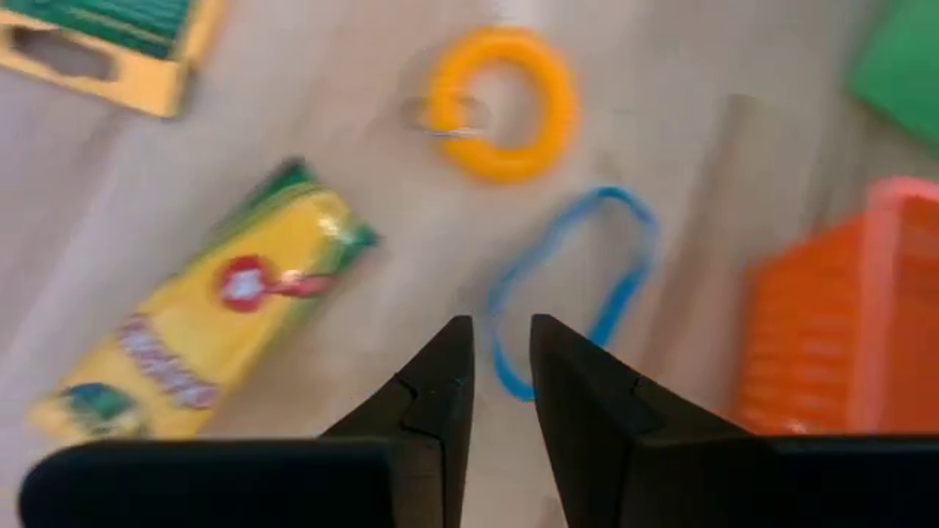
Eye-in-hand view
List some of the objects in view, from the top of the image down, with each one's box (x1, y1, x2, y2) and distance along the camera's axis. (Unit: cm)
yellow green packaging: [0, 0, 229, 117]; 14.3 cm
orange ring keychain: [428, 25, 577, 183]; 16.1 cm
yellow green packaging: [31, 161, 376, 443]; 12.1 cm
orange plastic basket: [738, 177, 939, 434]; 11.4 cm
blue rubber band: [484, 186, 659, 402]; 16.0 cm

